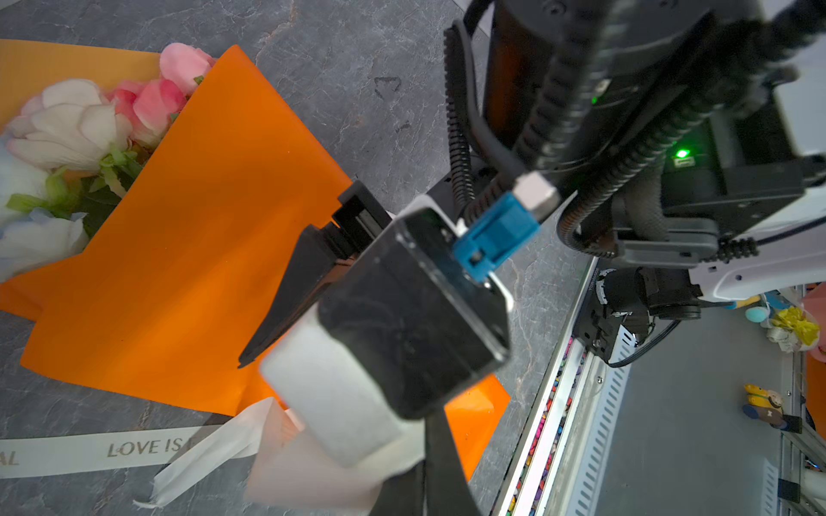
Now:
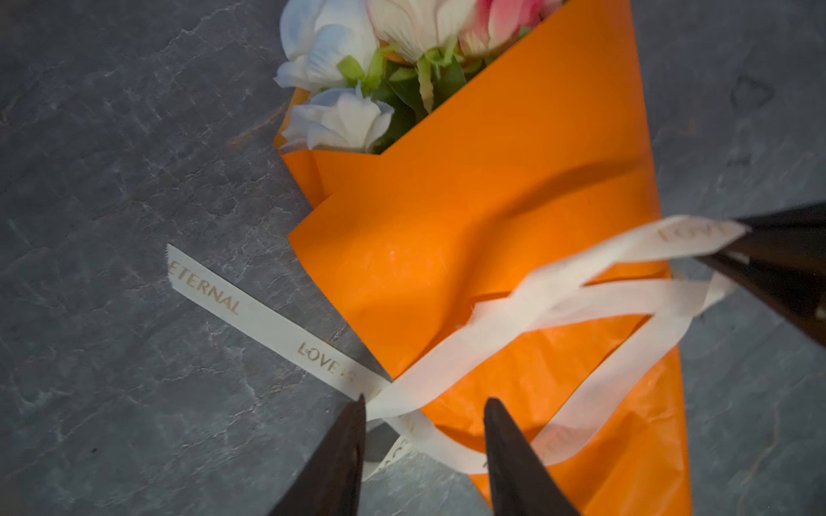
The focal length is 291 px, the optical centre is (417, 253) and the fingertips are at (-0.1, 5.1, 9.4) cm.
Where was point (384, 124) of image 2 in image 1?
[78, 228]
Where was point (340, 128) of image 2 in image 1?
[28, 251]
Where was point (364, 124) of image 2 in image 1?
[57, 237]
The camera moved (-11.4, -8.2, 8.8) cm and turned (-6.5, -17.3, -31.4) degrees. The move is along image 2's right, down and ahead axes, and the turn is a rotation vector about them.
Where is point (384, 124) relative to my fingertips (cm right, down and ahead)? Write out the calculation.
Match in image 1: (78, 228)
Lens distortion: small
Corrected for the turn = (78, 228) rotated by (6.5, 17.3, 31.4) degrees = (277, 84)
Disparity in x = 277 - 384 = -107 px
Pixels from centre = 277 - 417 = -140 px
Depth = (focal length * move right - pixels from centre * move ahead) / disparity = (291 * (-11.4) - (-140) * 8.8) / (-107) = (-3317.4 - (-1232)) / (-107) = -2085.4 / (-107) = 19.5 cm
Right of the camera ≈ -2.2 cm
Down from the camera ≈ -8.1 cm
Offset = (right, down, depth) - fingertips = (-2.2, -8.1, 19.5) - (-0.1, 5.1, 9.4) = (-2.1, -13.2, 10.1) cm
Between the fingers? no
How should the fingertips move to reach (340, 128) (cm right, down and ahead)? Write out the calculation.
Match in image 1: (28, 251)
Lens distortion: small
Corrected for the turn = (28, 251) rotated by (6.5, 17.3, 31.4) degrees = (243, 86)
Disparity in x = 243 - 340 = -97 px
Pixels from centre = 243 - 417 = -174 px
Depth = (focal length * move right - pixels from centre * move ahead) / disparity = (291 * (-11.4) - (-174) * 8.8) / (-97) = (-3317.4 - (-1531.2)) / (-97) = -1786.2 / (-97) = 18.4 cm
Right of the camera ≈ -4.9 cm
Down from the camera ≈ -7.5 cm
Offset = (right, down, depth) - fingertips = (-4.9, -7.5, 18.4) - (-0.1, 5.1, 9.4) = (-4.8, -12.6, 9.0) cm
Between the fingers? no
